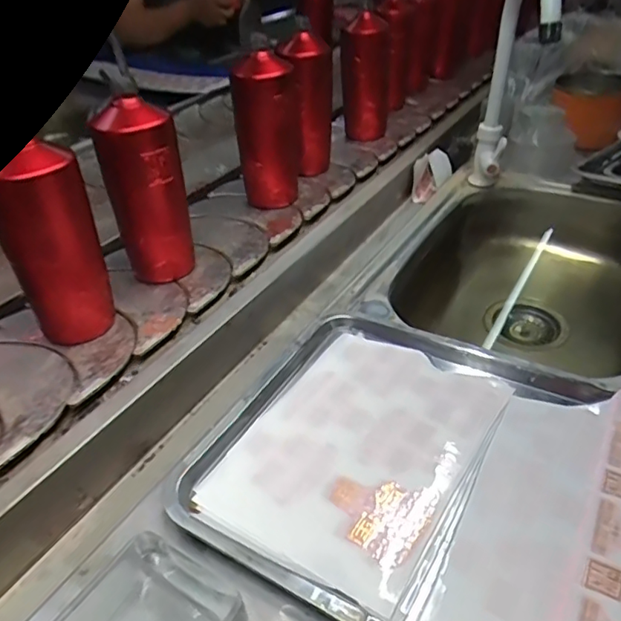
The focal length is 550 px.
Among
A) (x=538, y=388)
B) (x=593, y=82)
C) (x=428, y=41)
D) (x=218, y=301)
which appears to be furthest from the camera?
(x=428, y=41)

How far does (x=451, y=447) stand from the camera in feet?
1.486

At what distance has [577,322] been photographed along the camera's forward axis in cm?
82.9

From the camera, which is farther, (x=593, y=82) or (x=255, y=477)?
(x=593, y=82)

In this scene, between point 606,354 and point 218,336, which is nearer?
point 218,336

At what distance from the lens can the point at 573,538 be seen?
38.8 centimetres

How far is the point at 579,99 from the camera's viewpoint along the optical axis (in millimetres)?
957

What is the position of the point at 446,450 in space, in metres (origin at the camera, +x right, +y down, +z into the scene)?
(0.111, 0.115, 0.452)

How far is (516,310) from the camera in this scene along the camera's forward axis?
732 mm

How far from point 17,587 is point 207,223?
1.549ft

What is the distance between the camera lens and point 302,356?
0.537 meters

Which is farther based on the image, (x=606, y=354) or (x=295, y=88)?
(x=295, y=88)

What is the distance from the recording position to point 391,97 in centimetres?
105.9

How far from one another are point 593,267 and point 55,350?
697 millimetres

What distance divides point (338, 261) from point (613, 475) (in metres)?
0.431

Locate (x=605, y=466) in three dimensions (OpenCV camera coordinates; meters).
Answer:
(0.230, 0.121, 0.431)

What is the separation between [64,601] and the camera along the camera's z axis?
1.226ft

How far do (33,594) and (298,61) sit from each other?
681 mm

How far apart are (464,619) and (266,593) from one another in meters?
0.127

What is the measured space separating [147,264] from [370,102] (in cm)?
50.5

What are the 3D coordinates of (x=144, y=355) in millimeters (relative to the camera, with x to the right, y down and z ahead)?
(-162, 44, 538)

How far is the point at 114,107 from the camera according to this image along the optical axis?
541mm

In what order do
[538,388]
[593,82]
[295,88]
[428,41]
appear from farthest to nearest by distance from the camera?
[428,41] → [593,82] → [295,88] → [538,388]
